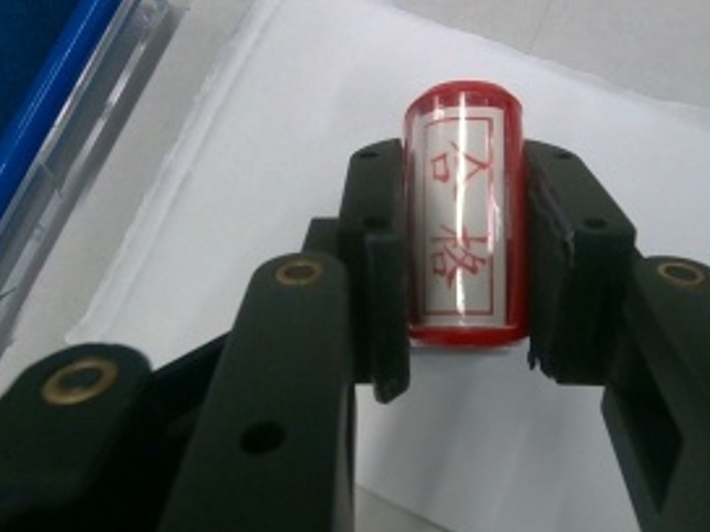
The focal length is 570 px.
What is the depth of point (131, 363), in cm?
6.5
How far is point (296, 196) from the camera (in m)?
0.13
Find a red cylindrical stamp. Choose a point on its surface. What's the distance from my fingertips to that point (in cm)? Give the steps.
Where the fingertips would meet: pixel (445, 220), depth: about 10.8 cm
Red cylindrical stamp: pixel (463, 139), depth: about 9.8 cm
Forward = object depth - fingertip depth = 9.8 - 10.8 = -1.0 cm
Right of the fingertips: about 0.3 cm
Down from the fingertips: about -1.4 cm
Distance = sqrt(forward^2 + right^2 + down^2) = sqrt((-1.0)^2 + 0.3^2 + (-1.4)^2) = 1.7 cm
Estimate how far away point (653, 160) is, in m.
0.13
